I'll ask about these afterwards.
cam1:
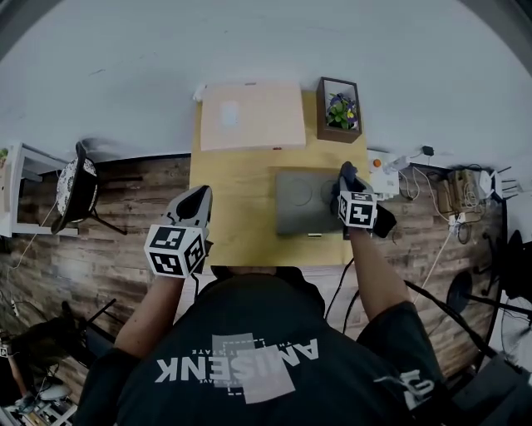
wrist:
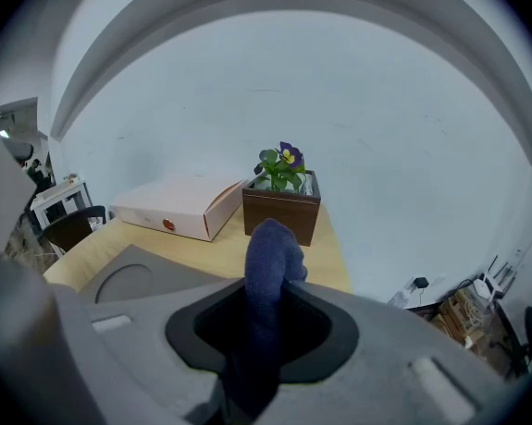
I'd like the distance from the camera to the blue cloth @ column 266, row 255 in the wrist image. 9.3 centimetres.
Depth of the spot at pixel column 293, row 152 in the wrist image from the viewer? 20.6 centimetres.
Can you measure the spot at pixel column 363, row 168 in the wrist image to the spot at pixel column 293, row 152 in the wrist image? 26.0 centimetres.
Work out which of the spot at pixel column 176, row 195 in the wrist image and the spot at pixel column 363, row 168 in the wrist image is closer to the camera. The spot at pixel column 176, row 195 in the wrist image.
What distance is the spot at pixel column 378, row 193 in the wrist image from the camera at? 35.1 centimetres.
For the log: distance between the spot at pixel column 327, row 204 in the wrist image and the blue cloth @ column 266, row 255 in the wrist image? 36.3 centimetres.
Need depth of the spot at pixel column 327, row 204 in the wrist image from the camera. 40.0 centimetres.
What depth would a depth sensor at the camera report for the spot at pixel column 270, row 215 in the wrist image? 23.4 centimetres.
